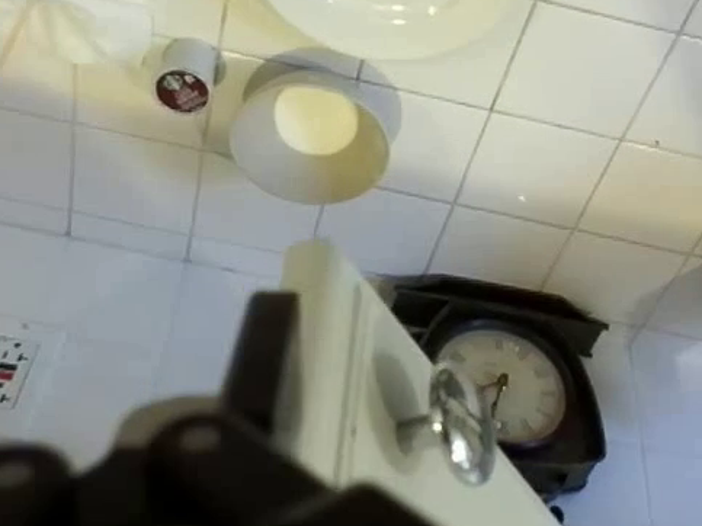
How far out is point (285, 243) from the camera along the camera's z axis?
98.7 centimetres

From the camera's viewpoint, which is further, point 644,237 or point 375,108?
point 644,237

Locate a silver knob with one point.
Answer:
(461,423)

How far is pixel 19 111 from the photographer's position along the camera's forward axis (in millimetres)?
896

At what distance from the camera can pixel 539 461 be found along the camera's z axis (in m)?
0.887

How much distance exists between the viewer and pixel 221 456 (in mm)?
114

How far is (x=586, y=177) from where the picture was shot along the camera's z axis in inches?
35.15

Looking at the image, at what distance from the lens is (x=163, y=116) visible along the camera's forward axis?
88.6 centimetres

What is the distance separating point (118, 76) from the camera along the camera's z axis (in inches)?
33.79

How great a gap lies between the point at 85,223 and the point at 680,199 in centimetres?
53.6

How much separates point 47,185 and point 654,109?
530 mm

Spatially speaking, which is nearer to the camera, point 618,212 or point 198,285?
point 618,212

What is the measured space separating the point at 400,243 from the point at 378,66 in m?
0.202

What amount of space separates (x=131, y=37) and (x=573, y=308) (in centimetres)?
47.5

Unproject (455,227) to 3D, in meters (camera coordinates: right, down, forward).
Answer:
(0.094, -0.032, 0.951)

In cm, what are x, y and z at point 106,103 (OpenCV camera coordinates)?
(-20.1, -13.2, 88.1)

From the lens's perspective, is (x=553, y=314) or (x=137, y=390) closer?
(x=137, y=390)

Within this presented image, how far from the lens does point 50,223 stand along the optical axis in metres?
0.999
